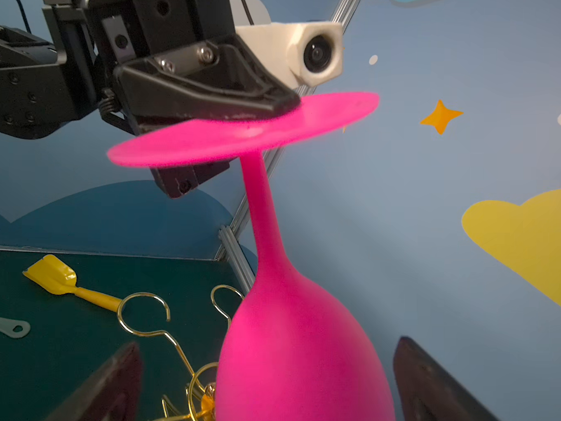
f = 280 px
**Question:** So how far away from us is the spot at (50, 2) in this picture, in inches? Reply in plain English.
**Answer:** The spot at (50, 2) sits 6.4 inches from the camera.

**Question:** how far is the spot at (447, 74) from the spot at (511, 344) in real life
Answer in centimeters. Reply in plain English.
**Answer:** The estimated distance from the spot at (447, 74) to the spot at (511, 344) is 40.1 centimeters.

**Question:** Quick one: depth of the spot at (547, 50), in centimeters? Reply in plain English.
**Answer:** From the lens, the spot at (547, 50) is about 40.3 centimeters away.

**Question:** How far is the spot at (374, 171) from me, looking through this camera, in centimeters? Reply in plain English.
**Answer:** The distance from the camera to the spot at (374, 171) is 57.8 centimeters.

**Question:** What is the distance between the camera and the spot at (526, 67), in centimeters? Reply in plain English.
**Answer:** The spot at (526, 67) appears at a camera distance of 41.8 centimeters.

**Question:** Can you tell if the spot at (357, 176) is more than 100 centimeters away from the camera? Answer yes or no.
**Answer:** No

